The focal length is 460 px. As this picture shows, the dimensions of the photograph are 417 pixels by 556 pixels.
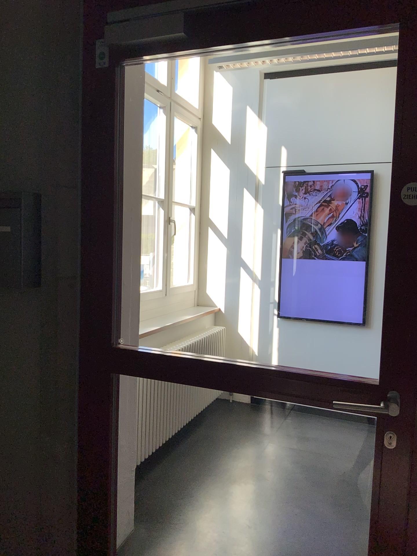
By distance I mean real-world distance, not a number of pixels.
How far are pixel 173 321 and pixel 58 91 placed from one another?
2.47 m

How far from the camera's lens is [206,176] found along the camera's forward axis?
168 inches

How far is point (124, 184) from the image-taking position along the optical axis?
200 cm

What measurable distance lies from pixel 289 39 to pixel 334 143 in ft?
8.82

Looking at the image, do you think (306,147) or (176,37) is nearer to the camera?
(176,37)

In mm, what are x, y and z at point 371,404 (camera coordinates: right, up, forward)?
(431, -340, 1236)

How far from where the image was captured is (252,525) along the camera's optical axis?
2.44 metres

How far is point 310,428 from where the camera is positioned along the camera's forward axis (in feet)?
12.2

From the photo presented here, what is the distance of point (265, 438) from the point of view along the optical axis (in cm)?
346

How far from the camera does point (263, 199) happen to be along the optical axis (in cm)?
410

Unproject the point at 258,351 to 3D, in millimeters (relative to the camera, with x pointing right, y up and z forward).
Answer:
(441, -678, 4172)

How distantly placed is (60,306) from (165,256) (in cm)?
244

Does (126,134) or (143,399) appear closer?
(126,134)

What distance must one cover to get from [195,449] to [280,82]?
10.0 feet

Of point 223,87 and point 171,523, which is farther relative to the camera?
point 223,87

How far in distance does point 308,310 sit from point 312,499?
1648 mm

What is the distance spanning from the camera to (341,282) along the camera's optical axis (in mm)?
3840

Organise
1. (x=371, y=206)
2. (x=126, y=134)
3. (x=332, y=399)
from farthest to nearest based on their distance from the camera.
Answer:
(x=371, y=206) → (x=126, y=134) → (x=332, y=399)

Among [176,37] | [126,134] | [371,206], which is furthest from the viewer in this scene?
[371,206]

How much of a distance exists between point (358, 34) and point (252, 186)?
2.88m

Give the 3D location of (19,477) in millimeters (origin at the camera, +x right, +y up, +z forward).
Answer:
(-706, -749, 1726)

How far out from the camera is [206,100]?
4.19 meters

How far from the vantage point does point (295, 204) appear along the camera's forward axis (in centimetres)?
398
